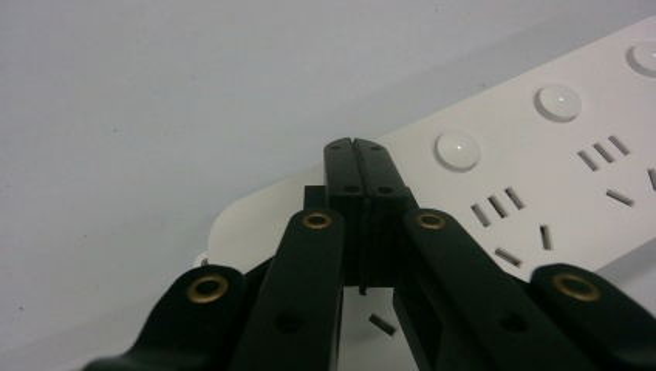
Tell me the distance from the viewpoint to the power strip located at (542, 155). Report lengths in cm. 11.4 centimeters
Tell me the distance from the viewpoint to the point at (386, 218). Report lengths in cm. 8.0 centimeters
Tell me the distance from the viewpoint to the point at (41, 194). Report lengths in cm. 15.0 centimeters
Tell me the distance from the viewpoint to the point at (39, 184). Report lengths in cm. 15.2 centimeters
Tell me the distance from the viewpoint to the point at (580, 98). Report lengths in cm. 12.2 centimeters
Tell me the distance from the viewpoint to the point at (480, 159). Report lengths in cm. 11.4 centimeters
